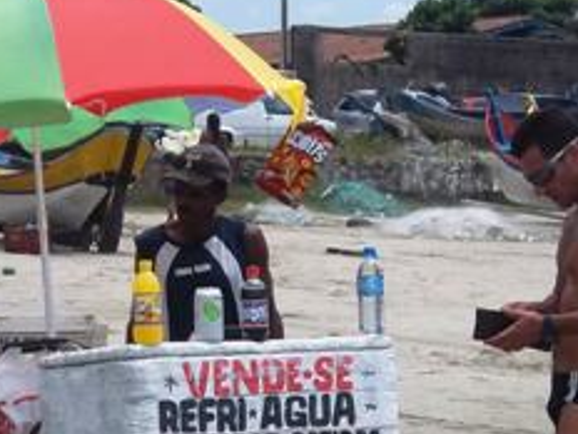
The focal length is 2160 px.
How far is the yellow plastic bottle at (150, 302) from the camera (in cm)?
501.0
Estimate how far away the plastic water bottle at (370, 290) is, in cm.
535.0
